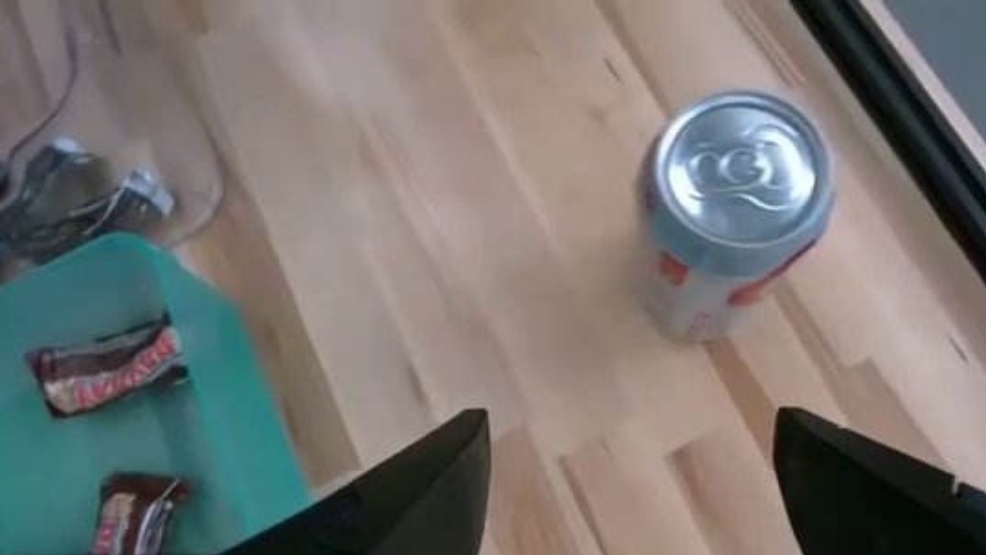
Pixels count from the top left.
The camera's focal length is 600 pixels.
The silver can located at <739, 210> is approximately 7.0 centimeters in width.
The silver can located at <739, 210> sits 18.3 centimeters from the camera.
